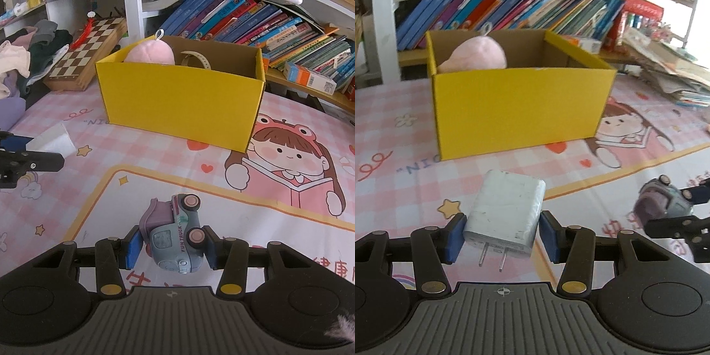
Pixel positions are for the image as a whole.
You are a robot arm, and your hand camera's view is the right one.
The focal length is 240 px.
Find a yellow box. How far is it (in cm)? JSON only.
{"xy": [519, 111], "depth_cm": 28.3}
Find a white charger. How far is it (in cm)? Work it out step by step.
Pixel: (505, 214)
Opposite edges: (469, 213), (536, 228)
Span in the image = √((536 - 469)² + (228 - 213)²) = 69 px
Real span ≈ 3.9 cm
Depth = focal length · real span / span in the image = 240 · 3.9 / 69 = 13.6 cm
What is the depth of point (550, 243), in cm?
10.9
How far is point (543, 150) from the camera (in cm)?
33.2
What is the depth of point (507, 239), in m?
0.124
